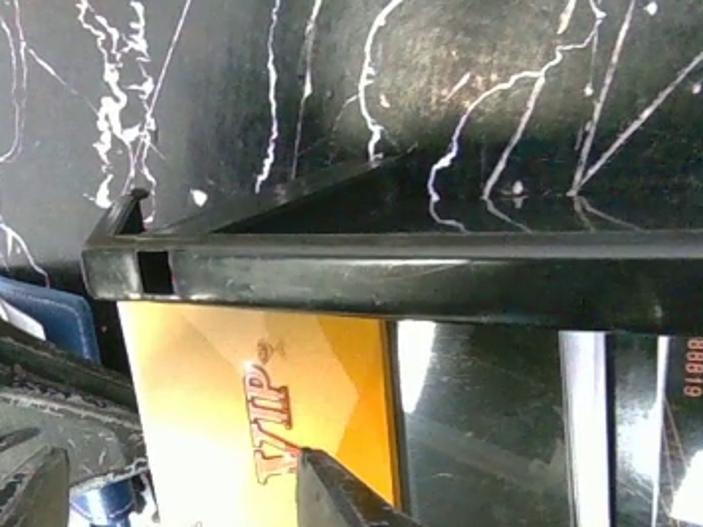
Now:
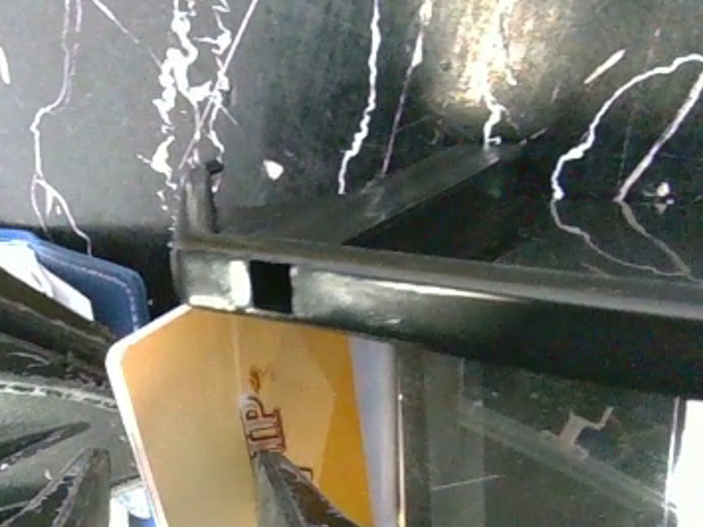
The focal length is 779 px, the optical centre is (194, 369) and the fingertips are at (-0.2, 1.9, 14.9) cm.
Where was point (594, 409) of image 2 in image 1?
[498, 404]
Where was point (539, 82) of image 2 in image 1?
[407, 103]
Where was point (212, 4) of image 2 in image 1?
[136, 56]
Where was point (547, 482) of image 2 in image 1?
[472, 477]
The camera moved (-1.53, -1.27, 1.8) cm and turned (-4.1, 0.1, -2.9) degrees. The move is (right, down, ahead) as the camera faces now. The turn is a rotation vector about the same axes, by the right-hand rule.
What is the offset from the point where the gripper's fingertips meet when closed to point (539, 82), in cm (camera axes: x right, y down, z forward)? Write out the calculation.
Match in image 1: (407, 103)
Lens distortion: small
Without the rotation = (407, 103) rotated by (4.1, -0.1, 2.9) degrees = (426, 51)
Disparity in x = 426 − 539 = -113 px
Pixels from centre = 426 − 194 = 232 px
Depth = (focal length × move right − pixels from centre × move ahead) ÷ disparity = (779 × (-1.53) − 232 × 1.8) ÷ (-113) = (-1191.87 − 417.6) ÷ (-113) = -1609.47 ÷ (-113) = 14.2 cm
Right of the camera = (x − centre x) × depth ÷ focal length = (539 − 194) × 14.2 ÷ 779 = 6.3 cm
Down from the camera = (y − centre y) × depth ÷ focal length = (82 − 369) × 14.2 ÷ 779 = -5.2 cm
From the fingertips = (right, down, depth) − fingertips = (6.3, -5.2, 14.2) − (-0.2, 1.9, 14.9) = (6.5, -7.1, -0.7) cm
Between the fingers? no
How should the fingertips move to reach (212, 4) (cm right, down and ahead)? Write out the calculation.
Match in image 1: (136, 56)
Lens distortion: small
Without the rotation = (136, 56) rotated by (4.1, -0.1, 2.9) degrees = (151, -13)
Disparity in x = 151 − 212 = -61 px
Pixels from centre = 151 − 194 = -43 px
Depth = (focal length × move right − pixels from centre × move ahead) ÷ disparity = (779 × (-1.53) − (-43) × 1.8) ÷ (-61) = (-1191.87 − (-77.4)) ÷ (-61) = -1114.47 ÷ (-61) = 18.3 cm
Right of the camera = (x − centre x) × depth ÷ focal length = (212 − 194) × 18.3 ÷ 779 = 0.4 cm
Down from the camera = (y − centre y) × depth ÷ focal length = (4 − 369) × 18.3 ÷ 779 = -8.6 cm
From the fingertips = (right, down, depth) − fingertips = (0.4, -8.6, 18.3) − (-0.2, 1.9, 14.9) = (0.6, -10.5, 3.4) cm
Between the fingers? no
